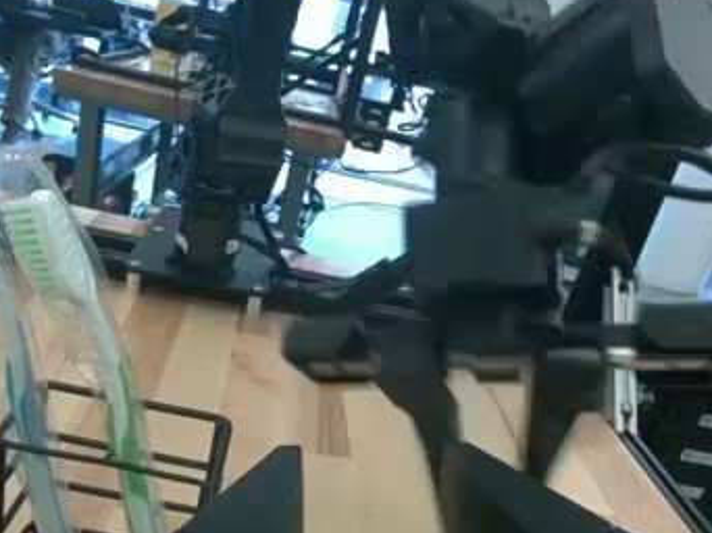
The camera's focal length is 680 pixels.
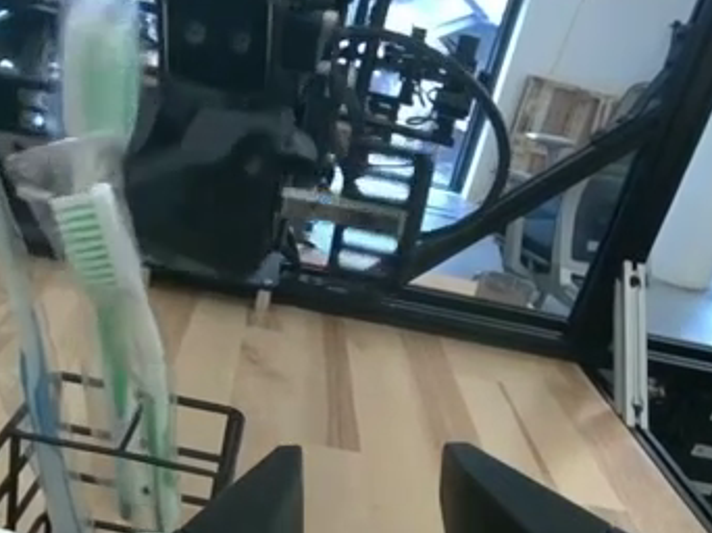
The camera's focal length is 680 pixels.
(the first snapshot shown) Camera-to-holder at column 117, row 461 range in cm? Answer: 21.5 cm.
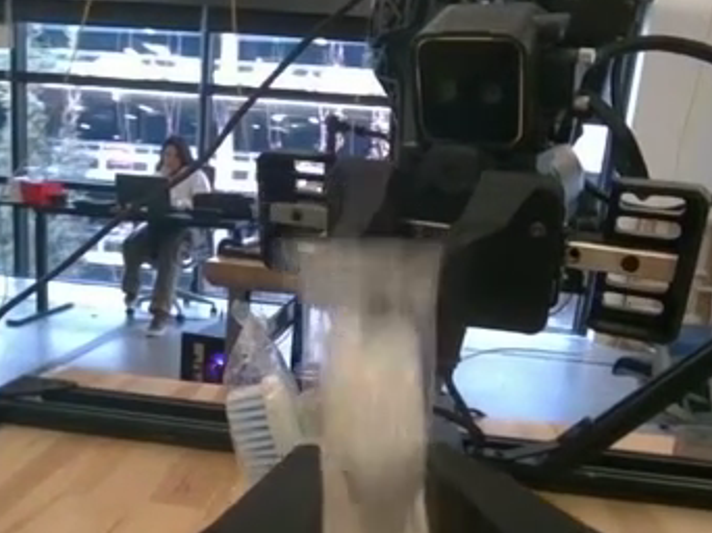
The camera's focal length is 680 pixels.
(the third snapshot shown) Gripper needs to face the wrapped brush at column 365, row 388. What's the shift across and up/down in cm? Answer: Left: 0.3 cm; up: 1.2 cm.
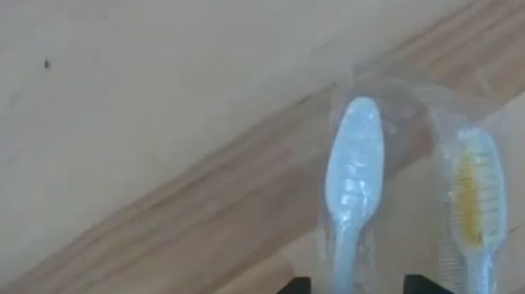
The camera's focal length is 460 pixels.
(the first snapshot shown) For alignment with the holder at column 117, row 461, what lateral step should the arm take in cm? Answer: Left: 7.5 cm.
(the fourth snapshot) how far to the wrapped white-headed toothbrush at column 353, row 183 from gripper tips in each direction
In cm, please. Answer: Left: 0.1 cm; up: 2.1 cm; forward: 2.3 cm.
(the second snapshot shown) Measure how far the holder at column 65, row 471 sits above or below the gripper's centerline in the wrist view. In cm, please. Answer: Down: 6.0 cm.
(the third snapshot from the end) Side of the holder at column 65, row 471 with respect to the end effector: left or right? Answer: Left.
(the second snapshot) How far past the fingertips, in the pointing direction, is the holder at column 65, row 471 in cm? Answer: 10.3 cm.
